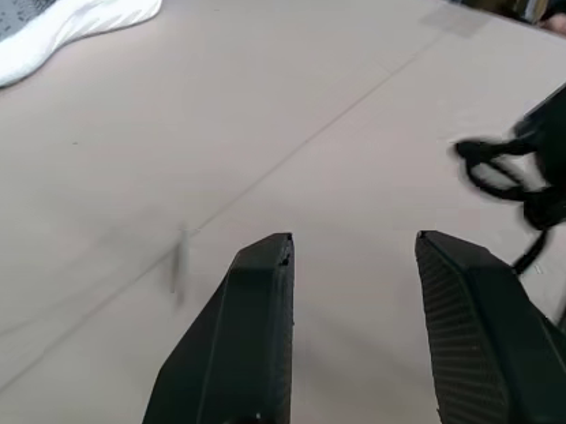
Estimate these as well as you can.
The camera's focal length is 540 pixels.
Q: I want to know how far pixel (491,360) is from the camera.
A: Maybe 6.7 cm.
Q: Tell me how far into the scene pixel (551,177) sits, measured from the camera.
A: Looks like 9.0 cm.
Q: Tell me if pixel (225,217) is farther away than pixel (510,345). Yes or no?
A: yes
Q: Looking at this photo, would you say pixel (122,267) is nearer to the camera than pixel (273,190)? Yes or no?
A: yes
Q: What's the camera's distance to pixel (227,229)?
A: 27.4 cm from the camera.
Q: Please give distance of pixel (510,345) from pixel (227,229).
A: About 21.5 cm.
